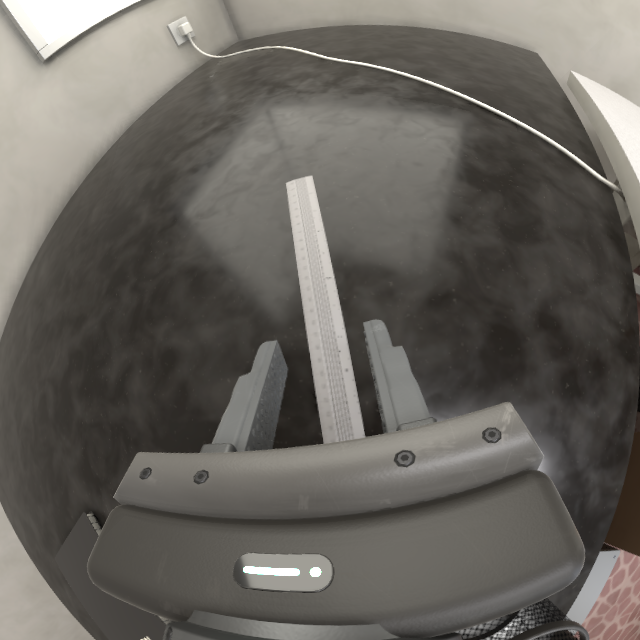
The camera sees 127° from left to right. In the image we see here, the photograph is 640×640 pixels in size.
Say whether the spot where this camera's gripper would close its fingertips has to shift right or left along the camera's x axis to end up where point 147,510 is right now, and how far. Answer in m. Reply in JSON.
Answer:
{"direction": "left", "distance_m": 0.046}

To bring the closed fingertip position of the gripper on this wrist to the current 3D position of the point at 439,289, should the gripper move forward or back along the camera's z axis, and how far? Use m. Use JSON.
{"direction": "forward", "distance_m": 0.058}

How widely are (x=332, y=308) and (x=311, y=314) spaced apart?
0.056ft

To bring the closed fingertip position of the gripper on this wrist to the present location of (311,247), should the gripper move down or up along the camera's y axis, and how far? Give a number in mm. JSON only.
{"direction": "up", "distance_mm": 77}

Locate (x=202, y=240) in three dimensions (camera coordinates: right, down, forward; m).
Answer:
(-0.124, -0.084, 0.280)

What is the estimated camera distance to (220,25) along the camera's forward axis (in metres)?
0.572

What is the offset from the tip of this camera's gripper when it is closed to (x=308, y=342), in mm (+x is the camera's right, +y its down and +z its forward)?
(-11, 3, 63)

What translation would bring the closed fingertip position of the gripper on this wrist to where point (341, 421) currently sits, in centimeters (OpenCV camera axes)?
(1.3, 5.6, 3.7)

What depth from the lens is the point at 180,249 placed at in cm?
28.3

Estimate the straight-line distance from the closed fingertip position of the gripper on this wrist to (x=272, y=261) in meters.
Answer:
0.126

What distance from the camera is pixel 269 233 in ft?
0.865

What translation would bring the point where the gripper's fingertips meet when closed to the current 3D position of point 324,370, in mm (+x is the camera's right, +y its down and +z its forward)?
(1, 22, 52)

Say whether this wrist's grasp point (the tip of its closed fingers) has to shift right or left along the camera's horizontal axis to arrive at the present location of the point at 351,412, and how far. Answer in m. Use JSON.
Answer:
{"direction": "right", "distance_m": 0.020}

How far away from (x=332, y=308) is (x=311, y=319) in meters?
0.018

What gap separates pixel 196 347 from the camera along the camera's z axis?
236 mm

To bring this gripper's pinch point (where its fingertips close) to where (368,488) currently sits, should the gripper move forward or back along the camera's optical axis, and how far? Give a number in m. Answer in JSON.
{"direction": "back", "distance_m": 0.102}

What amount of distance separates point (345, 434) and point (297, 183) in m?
0.243

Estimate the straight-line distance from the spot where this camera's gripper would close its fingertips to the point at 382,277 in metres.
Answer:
0.098

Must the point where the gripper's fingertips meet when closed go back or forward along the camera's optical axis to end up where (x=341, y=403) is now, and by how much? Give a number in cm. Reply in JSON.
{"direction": "forward", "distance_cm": 4.1}

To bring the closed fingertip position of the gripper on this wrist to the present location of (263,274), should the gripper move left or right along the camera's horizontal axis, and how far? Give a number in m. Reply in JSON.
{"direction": "left", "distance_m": 0.051}
